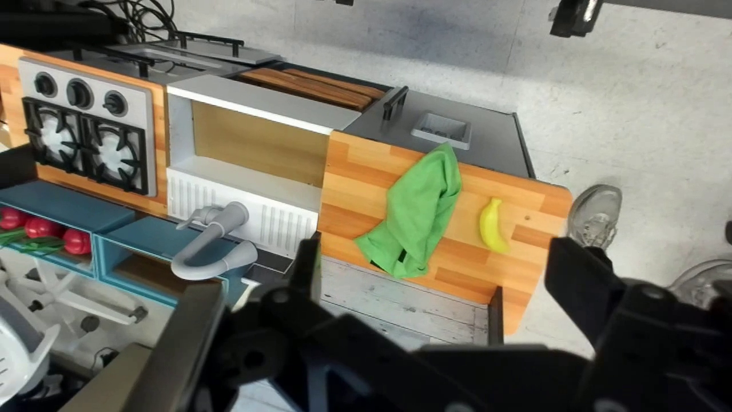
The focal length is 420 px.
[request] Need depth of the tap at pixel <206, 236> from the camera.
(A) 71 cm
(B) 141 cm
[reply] A
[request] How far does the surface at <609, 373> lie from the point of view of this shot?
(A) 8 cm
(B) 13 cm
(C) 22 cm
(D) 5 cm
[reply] A
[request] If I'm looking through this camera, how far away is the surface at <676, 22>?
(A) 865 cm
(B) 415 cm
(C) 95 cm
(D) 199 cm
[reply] C
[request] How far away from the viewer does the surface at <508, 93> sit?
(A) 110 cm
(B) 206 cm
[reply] A
